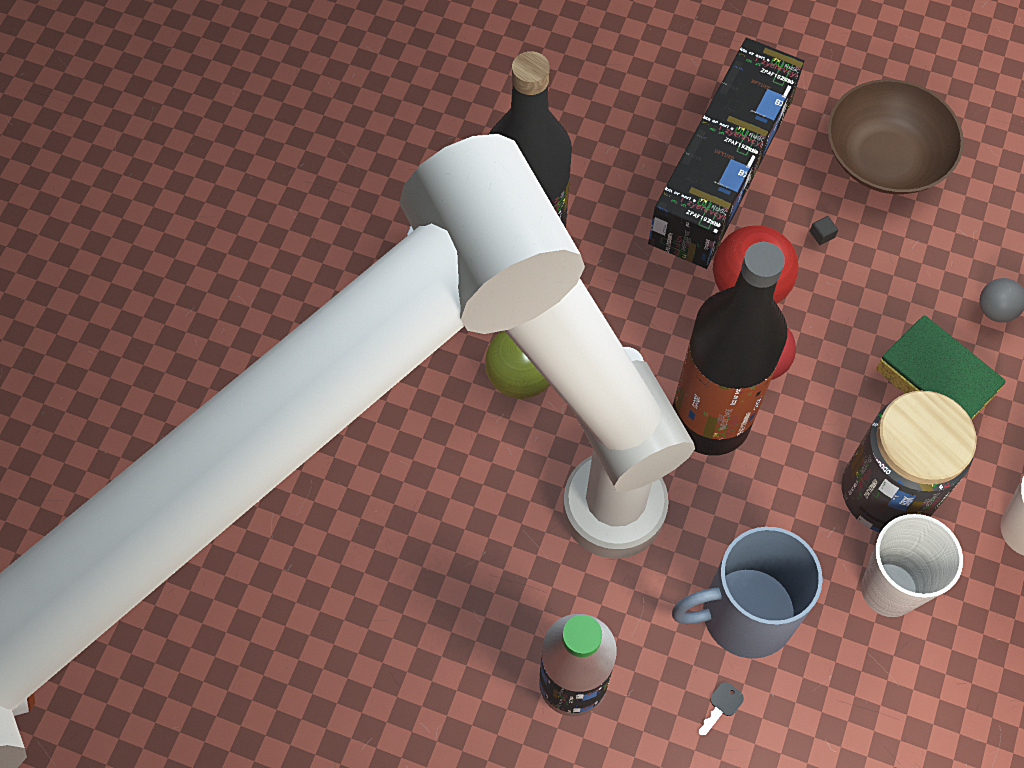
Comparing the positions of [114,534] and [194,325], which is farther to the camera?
[194,325]

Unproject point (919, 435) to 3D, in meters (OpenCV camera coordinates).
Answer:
(0.338, 0.043, 1.180)

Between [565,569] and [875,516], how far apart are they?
10.97 inches

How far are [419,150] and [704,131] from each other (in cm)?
29.2

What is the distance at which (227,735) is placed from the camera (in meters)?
1.212

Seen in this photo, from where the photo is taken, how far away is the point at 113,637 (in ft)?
4.090

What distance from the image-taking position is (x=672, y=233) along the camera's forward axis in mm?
1376

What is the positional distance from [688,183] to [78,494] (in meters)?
0.640

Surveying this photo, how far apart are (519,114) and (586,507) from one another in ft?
1.145

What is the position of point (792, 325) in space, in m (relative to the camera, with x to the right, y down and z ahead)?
(0.272, -0.057, 1.378)

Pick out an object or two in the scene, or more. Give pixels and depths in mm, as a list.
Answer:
- mug (761,587): 1265 mm
- bottle (733,355): 1143 mm

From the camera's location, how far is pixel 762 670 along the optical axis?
1238 mm

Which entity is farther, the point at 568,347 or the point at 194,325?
the point at 194,325

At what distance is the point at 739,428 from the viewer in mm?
1271

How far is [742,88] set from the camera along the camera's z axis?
140.8 cm

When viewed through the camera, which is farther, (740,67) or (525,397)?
(740,67)

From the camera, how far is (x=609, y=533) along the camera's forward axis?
49.30 inches

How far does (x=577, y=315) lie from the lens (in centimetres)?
83.2
